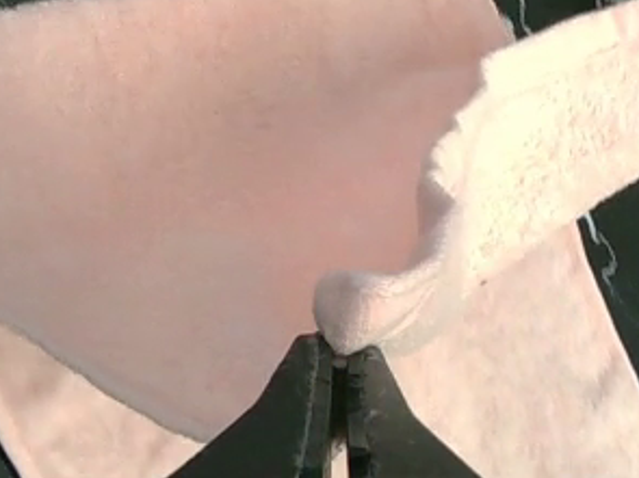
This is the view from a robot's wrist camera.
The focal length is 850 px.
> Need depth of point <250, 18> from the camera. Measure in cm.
35.5 centimetres, roughly.
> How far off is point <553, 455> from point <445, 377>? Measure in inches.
It comes to 3.1 inches.
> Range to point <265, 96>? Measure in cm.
It's roughly 34.8 centimetres from the lens.
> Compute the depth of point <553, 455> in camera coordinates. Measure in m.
Point <553, 455> sits about 0.419 metres away.
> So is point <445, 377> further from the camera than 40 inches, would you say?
no
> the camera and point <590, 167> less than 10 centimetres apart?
no
